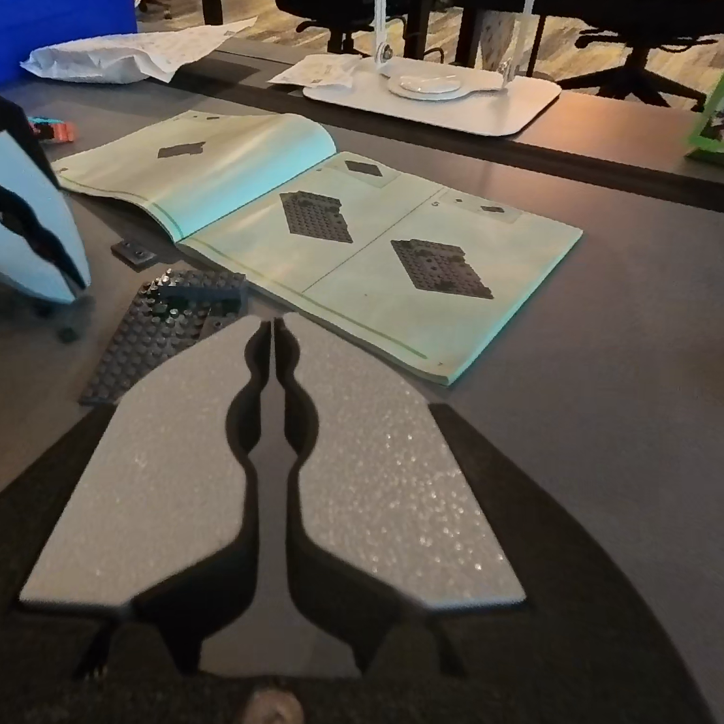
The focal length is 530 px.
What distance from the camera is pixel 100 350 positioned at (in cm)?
26.0

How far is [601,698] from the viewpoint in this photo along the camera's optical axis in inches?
2.39

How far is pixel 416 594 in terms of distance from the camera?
67mm

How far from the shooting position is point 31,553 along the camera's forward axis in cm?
6.3

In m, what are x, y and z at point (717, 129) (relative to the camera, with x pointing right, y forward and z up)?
(0.252, 0.438, 0.173)

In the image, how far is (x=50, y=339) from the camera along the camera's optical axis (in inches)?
10.32

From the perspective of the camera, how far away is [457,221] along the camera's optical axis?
0.369 meters

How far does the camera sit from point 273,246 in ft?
1.093

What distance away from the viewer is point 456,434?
9.4cm

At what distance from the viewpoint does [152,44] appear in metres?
0.593
